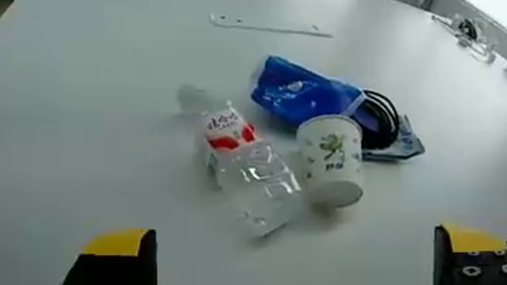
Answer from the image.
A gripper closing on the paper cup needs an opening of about 5.8 cm.
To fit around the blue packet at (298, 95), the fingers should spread 7.2 cm.
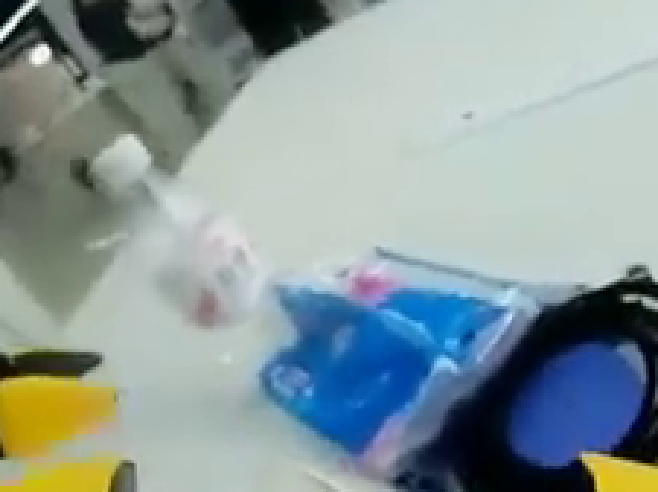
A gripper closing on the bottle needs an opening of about 4.9 cm.
